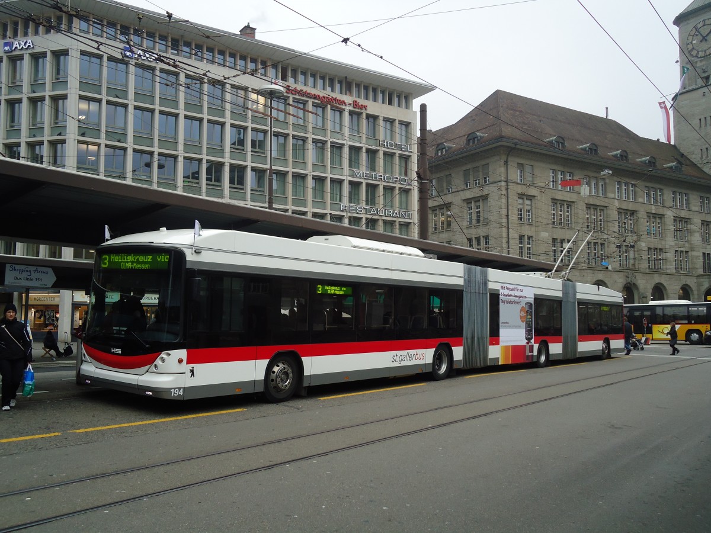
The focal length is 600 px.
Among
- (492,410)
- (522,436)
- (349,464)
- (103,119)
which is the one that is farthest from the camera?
(103,119)

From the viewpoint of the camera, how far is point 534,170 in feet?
195

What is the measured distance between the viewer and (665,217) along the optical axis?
6894 centimetres

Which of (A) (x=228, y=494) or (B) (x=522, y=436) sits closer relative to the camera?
(A) (x=228, y=494)

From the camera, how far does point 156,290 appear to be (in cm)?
941

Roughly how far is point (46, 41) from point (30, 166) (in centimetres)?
3589

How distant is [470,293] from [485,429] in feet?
27.2

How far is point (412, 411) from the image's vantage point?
10.4 metres

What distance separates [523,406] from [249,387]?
5.06 meters

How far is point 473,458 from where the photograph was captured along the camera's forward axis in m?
7.08

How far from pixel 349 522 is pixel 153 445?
11.4 ft

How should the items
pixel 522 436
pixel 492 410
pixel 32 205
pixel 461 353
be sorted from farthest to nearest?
pixel 461 353 → pixel 32 205 → pixel 492 410 → pixel 522 436

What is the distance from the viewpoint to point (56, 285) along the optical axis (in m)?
25.4

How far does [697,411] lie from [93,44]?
40965mm

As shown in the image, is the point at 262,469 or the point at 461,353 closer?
the point at 262,469

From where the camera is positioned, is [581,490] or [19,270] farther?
[19,270]

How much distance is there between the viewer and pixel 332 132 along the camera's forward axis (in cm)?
5219

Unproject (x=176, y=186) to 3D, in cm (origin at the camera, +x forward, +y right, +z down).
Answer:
(4356, -1292, -579)

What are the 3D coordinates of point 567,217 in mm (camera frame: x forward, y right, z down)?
(61125, 21482, -5003)

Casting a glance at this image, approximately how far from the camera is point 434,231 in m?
64.9

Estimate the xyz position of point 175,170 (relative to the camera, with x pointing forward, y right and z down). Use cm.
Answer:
(4391, -1311, -695)

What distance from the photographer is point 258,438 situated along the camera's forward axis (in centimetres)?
784

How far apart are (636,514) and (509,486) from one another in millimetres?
1155
